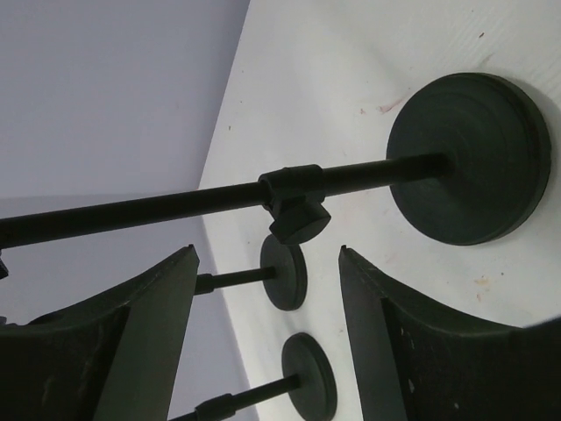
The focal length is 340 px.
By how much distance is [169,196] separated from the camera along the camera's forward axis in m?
0.162

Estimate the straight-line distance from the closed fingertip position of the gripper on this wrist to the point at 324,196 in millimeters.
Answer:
56

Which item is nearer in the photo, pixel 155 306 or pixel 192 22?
pixel 155 306

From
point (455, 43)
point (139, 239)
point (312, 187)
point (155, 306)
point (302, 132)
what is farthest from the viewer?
point (139, 239)

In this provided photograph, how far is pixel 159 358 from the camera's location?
104 millimetres

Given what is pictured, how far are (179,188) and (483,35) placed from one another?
0.770 meters

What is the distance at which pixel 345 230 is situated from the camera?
1.187 feet

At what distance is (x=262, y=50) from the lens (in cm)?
49.7

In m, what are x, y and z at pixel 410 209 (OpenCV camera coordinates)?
(0.100, -0.004, 0.268)

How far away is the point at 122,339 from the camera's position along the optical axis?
81mm

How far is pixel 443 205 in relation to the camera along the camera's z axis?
0.243m

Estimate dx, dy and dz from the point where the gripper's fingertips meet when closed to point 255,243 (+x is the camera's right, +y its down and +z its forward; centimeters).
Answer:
(-3.9, 2.9, 41.9)

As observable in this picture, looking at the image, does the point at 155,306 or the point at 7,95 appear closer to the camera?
the point at 155,306

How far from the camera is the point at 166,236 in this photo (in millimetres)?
802

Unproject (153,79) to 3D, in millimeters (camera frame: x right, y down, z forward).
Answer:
(-236, -247, 624)

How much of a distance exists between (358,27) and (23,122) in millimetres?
603

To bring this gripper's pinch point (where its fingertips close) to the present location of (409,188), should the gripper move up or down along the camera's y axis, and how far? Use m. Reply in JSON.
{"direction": "up", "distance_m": 0.039}

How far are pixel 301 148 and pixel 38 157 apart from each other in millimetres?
559

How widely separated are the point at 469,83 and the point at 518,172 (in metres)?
0.064

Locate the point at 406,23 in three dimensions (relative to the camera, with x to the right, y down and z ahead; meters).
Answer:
(0.100, -0.155, 0.275)

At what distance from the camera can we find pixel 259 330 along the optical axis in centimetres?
58.3

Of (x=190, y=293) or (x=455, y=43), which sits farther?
(x=455, y=43)

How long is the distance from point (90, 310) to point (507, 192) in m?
0.224

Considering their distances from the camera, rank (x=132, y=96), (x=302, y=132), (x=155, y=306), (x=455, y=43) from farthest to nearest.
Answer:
(x=132, y=96)
(x=302, y=132)
(x=455, y=43)
(x=155, y=306)

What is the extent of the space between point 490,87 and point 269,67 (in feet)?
1.108

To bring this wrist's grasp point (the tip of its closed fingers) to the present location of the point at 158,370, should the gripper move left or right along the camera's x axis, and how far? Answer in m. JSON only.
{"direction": "left", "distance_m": 0.032}

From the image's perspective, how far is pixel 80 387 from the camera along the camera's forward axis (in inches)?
2.56
